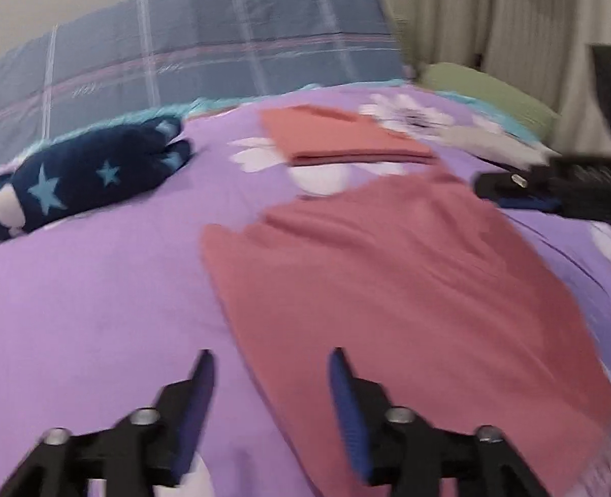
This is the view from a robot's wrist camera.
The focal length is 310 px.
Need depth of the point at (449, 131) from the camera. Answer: 569 mm
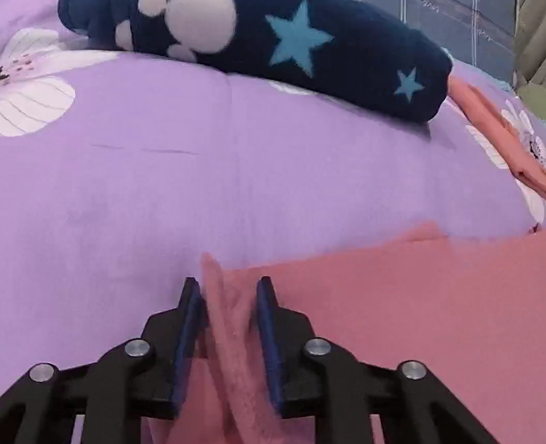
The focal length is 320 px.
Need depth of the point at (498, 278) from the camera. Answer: 167 mm
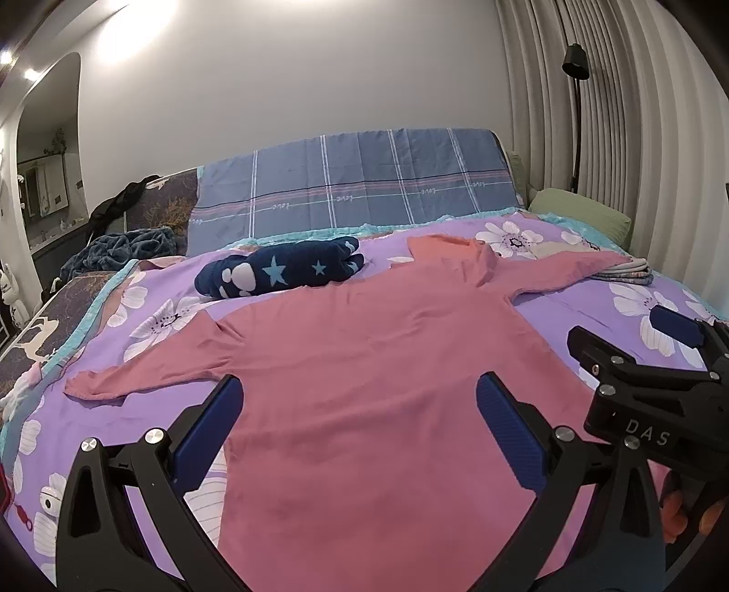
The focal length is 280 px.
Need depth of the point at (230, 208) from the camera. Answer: 1000 mm
